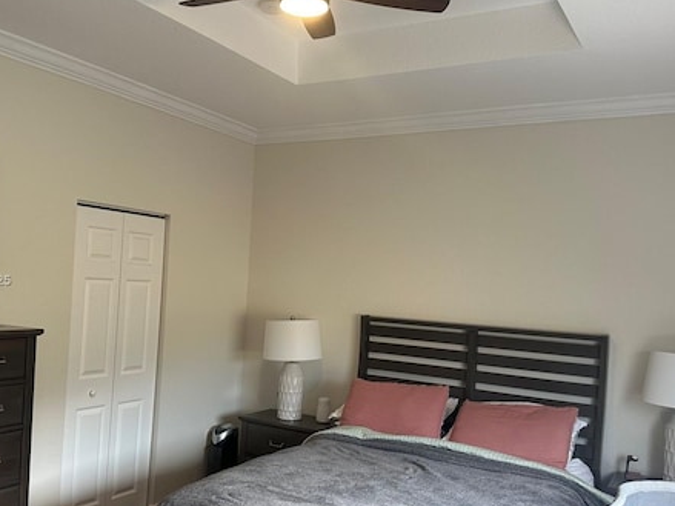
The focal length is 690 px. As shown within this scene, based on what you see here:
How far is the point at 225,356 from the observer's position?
15.4ft

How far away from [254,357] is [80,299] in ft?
4.86

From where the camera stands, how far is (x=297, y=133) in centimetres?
471

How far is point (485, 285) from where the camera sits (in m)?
4.08

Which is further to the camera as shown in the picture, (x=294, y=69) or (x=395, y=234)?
(x=395, y=234)

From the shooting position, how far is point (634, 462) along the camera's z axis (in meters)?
3.59

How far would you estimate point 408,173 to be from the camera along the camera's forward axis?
436 cm

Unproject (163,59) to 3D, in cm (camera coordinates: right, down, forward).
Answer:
(-84, -94, 336)

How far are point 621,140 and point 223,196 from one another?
2441 millimetres

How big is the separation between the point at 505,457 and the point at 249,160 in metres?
2.68

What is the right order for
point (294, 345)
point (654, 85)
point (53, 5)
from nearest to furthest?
point (53, 5), point (654, 85), point (294, 345)

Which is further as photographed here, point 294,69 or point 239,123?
point 239,123

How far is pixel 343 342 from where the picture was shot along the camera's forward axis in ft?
14.8

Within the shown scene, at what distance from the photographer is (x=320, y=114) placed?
432 cm

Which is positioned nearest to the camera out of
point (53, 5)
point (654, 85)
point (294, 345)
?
point (53, 5)

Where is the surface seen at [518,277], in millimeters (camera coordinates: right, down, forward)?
(1033, 143, 3995)

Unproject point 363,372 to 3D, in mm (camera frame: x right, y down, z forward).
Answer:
(163, 758, 4348)

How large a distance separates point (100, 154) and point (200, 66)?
753 millimetres

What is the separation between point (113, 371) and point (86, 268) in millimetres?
625

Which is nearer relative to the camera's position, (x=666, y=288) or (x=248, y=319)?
(x=666, y=288)

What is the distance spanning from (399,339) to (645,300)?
139cm

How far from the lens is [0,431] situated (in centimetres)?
271

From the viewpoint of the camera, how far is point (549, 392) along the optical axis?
3.78 metres
